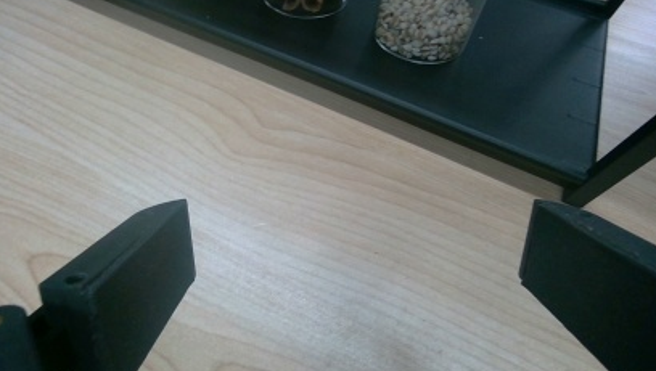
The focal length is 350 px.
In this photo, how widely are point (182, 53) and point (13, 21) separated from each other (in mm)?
125

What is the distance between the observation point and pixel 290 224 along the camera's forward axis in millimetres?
171

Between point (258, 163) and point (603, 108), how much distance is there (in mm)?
234

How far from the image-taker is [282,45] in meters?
0.23

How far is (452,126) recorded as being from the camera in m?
0.19

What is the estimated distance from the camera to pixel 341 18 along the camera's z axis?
25.0 centimetres

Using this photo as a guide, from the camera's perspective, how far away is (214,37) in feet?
0.76

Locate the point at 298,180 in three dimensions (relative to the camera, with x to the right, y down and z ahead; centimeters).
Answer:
(-1.6, -0.3, 18.5)

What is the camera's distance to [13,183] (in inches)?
6.81

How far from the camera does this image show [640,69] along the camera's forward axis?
0.26 m

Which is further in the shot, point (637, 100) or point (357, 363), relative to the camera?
point (637, 100)

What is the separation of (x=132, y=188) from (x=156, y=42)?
124 millimetres

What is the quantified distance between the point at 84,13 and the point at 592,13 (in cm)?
39.1

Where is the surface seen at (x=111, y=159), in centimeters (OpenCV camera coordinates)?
(-11.5, -1.4, 18.5)

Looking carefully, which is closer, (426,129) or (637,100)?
(426,129)

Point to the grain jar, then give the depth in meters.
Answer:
[428,24], 0.209 meters

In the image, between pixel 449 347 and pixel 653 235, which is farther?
pixel 653 235

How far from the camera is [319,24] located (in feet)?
0.80
